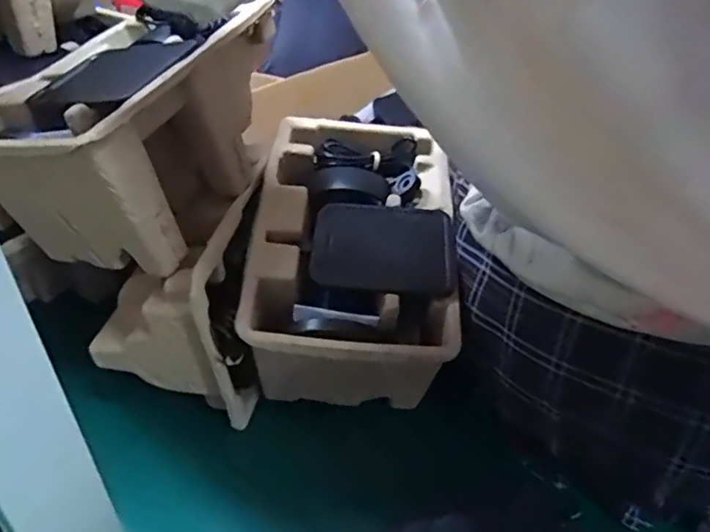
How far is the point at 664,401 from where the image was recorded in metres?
0.298

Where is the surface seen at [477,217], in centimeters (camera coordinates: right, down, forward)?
(7.7, -3.0, 36.4)

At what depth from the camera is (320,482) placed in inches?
16.71

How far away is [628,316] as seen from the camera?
0.294 meters

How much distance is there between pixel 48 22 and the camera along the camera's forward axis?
1.491 ft

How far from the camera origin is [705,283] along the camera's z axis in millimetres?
186

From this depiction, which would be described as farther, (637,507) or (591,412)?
(637,507)

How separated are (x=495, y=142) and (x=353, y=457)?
11.66 inches

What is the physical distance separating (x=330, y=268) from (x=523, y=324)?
136 mm

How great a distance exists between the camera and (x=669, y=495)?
346 mm

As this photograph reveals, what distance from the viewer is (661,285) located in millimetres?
202

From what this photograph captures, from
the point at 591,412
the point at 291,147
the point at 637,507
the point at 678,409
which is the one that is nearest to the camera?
the point at 678,409

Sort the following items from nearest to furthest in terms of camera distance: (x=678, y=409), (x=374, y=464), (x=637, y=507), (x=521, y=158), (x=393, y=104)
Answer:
(x=521, y=158) → (x=678, y=409) → (x=637, y=507) → (x=374, y=464) → (x=393, y=104)

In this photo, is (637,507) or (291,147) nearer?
(637,507)

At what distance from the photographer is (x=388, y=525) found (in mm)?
377

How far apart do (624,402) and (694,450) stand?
42 millimetres

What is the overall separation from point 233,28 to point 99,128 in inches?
5.24

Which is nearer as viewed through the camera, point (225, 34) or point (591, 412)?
point (591, 412)

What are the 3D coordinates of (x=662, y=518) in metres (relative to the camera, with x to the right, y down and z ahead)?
(0.198, 0.162, 0.374)

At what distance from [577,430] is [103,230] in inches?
12.19

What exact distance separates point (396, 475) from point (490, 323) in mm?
130

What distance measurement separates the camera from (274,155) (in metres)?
0.471

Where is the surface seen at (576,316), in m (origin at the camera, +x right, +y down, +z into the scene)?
(0.122, 0.028, 0.319)
